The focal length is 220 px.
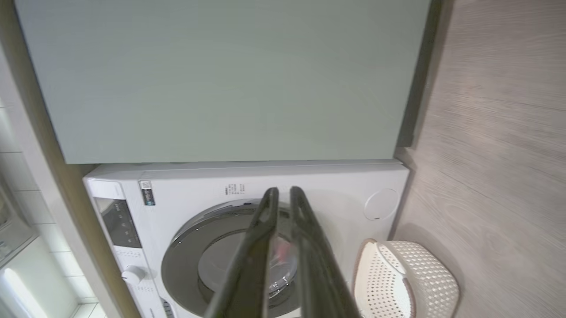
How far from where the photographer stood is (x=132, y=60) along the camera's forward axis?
0.42m

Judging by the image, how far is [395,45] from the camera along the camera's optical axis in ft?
1.63

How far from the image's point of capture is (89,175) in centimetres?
51.3

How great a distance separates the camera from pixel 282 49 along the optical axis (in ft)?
1.52

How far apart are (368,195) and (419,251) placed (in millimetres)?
200

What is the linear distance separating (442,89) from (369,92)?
209 millimetres

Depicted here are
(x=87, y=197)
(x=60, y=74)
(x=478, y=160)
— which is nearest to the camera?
(x=60, y=74)

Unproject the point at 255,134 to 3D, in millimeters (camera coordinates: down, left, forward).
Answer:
(-106, 71, 526)

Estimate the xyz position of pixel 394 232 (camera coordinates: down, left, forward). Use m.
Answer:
(0.193, -0.384, 0.750)

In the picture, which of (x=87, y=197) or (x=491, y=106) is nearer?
(x=491, y=106)

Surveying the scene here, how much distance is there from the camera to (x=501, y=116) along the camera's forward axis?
0.42m

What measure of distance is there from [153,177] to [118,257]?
0.30 metres

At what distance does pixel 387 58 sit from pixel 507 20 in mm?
229

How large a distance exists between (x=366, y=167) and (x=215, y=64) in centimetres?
47.0

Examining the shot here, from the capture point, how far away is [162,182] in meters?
0.52

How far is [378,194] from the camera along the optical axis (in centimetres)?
65.4

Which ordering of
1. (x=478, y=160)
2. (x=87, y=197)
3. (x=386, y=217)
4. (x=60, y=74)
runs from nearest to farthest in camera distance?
1. (x=60, y=74)
2. (x=478, y=160)
3. (x=87, y=197)
4. (x=386, y=217)

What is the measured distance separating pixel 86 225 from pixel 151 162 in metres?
0.26

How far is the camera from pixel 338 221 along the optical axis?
2.192ft

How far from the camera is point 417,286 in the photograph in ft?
1.56

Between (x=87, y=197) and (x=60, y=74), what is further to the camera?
(x=87, y=197)

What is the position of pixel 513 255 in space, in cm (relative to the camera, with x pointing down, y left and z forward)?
(15.2, -44.7, 39.9)
